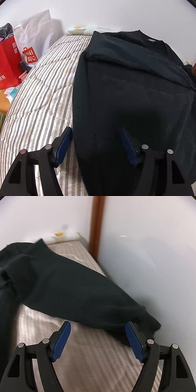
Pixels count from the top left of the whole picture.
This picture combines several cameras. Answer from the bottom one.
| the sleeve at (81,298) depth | 161 mm |
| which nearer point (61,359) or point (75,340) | point (61,359) |
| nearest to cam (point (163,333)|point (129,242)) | point (163,333) |
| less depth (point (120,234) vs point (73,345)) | point (73,345) |
